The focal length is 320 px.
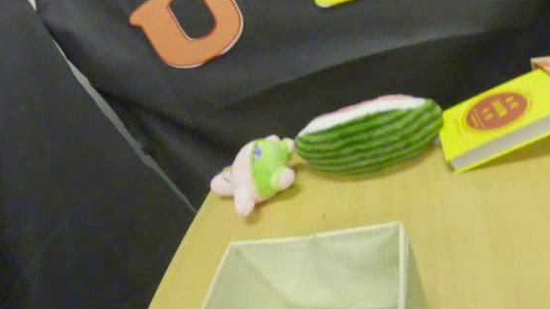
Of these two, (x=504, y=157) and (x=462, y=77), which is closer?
(x=504, y=157)

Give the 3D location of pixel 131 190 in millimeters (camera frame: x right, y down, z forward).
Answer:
(-484, 112, 1001)

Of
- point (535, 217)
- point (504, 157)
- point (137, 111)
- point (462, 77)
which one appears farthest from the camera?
point (137, 111)

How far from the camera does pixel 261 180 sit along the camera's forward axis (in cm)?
66.9

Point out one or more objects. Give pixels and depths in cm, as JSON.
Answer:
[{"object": "yellow book", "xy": [509, 117], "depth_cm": 46.0}, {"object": "white fabric storage box", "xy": [278, 282], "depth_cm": 36.1}, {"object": "watermelon-shaped cushion", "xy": [368, 134], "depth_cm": 55.9}]

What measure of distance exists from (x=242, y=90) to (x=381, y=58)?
0.39 m

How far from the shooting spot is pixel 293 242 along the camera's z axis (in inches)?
11.95

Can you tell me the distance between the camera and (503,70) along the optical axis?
65.6 cm

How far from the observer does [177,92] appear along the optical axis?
962 mm

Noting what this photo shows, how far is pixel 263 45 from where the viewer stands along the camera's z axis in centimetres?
82.1

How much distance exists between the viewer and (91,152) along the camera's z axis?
935 millimetres

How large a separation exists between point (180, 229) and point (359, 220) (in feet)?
2.55

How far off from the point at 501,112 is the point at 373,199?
0.31 meters

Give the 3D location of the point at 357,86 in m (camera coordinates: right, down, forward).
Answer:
(0.206, -0.210, 0.809)

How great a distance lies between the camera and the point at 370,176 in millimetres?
617

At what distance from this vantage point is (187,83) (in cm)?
93.8

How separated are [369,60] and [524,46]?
0.42 metres

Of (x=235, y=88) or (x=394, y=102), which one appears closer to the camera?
(x=394, y=102)
